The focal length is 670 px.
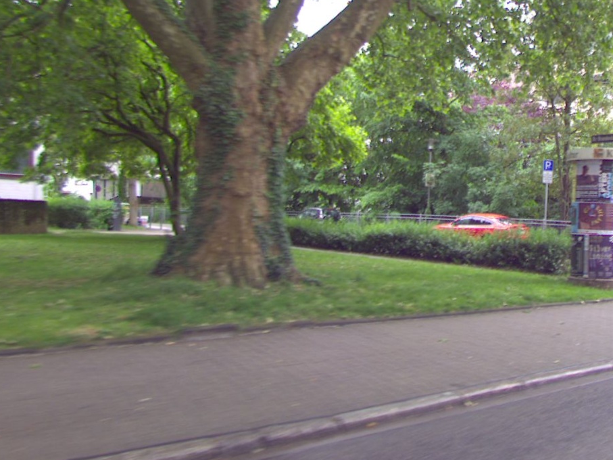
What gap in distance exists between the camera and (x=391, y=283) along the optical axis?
10808 millimetres

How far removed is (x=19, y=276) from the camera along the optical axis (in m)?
11.7

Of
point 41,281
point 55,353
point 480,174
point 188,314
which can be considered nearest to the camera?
point 55,353

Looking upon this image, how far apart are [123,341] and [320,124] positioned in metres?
17.3

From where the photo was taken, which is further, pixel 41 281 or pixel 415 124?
pixel 415 124

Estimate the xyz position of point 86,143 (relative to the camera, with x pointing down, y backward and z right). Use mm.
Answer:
(-3191, -27699, -8233)

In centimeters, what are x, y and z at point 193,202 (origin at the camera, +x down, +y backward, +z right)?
(-38, -1015, -158)

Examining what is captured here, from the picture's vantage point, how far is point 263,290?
9618 mm

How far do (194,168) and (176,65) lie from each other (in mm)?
1440

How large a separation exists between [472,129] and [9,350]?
1094 inches

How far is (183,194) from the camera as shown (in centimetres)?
1108

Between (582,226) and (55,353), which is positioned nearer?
(55,353)

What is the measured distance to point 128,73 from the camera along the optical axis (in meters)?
20.0

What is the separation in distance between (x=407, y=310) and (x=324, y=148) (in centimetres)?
1850

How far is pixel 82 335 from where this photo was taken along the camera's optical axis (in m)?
7.24

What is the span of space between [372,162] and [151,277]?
2764 centimetres

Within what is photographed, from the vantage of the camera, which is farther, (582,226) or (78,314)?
(582,226)

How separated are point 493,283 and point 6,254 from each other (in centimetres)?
1067

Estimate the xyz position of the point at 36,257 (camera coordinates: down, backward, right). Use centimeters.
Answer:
(56, -1540, -555)

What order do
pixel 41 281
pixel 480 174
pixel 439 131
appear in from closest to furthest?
pixel 41 281
pixel 480 174
pixel 439 131

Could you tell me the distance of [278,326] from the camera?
26.8 ft

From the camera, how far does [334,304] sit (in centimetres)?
902

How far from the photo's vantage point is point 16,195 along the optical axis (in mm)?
31532
